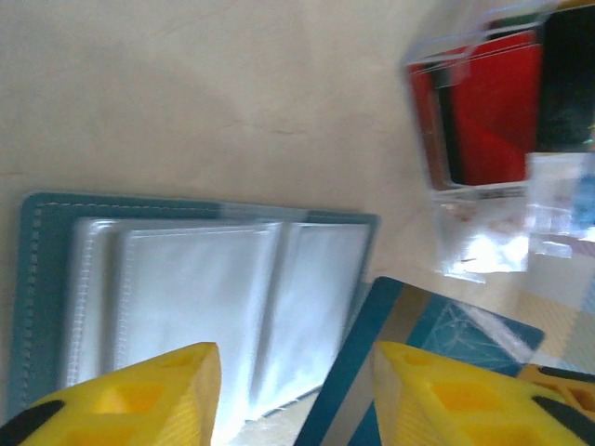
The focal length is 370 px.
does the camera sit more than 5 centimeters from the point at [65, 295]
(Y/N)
Y.

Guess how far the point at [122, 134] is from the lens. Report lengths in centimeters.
10.2 centimeters.

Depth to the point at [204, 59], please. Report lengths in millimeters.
Somewhere near 113 millimeters.

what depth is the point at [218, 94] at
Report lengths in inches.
About 4.7 inches.

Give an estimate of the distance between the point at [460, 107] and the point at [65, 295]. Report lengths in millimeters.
Roughly 195 millimeters.

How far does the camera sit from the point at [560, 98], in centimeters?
I'd estimate 19.6 centimeters.

